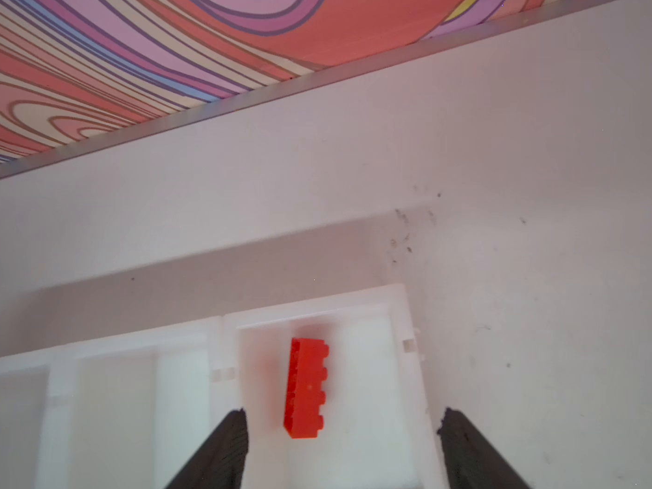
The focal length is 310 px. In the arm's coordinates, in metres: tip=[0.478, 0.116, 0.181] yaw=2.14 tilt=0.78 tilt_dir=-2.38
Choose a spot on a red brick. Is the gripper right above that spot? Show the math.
Red brick: pixel (305, 388)
Where the gripper would land: (376, 380)
Offset right in the image ≈ -0.049 m
Offset up in the image ≈ -0.003 m
Image right, in the arm's axes = (cos(yaw), sin(yaw)) = (cos(2.14), sin(2.14)) = (-0.539, 0.842)
Image up, in the arm's axes = (-sin(yaw), cos(yaw)) = (-0.842, -0.539)
Move = offset right * image right + offset up * image up = -0.049 * (-0.539, 0.842) + (-0.003) * (-0.842, -0.539) = (0.029, -0.040) m
New position = tip + move = (0.478, 0.116) + (0.029, -0.040) = (0.507, 0.076) m
Distance to move = sqrt(0.029^2 + (-0.040)^2) = 0.049 m
Lined up (within 0.02 m)? 0.049 >= 0.02, so no
